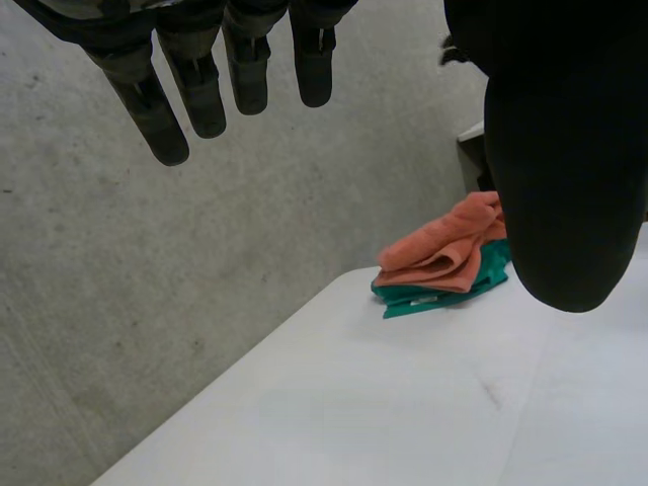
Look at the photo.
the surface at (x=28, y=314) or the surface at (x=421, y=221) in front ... the surface at (x=28, y=314)
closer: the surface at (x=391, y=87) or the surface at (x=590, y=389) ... the surface at (x=590, y=389)
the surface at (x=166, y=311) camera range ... 69.4 centimeters
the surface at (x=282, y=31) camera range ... 101.7 centimeters
